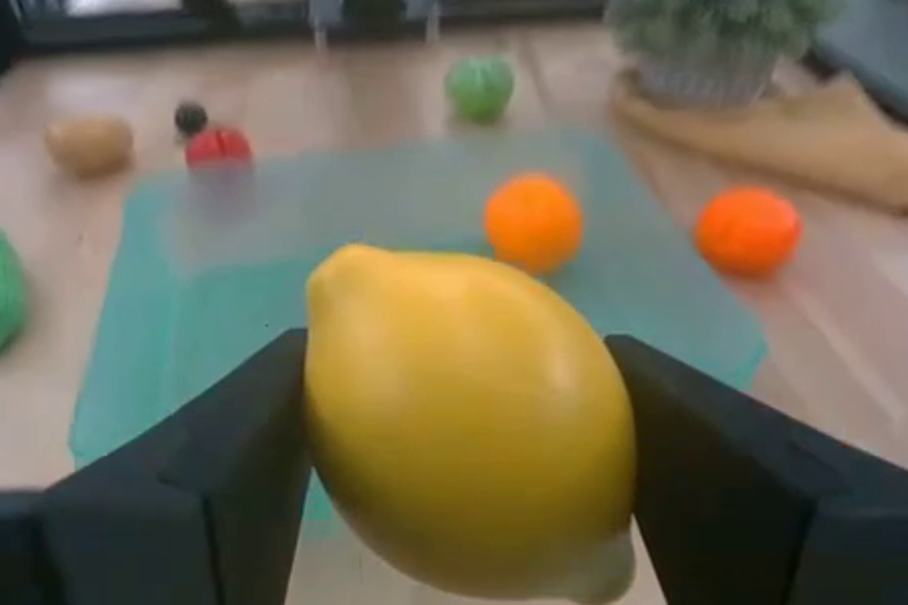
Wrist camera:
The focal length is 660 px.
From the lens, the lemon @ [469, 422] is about 7.7 centimetres away.
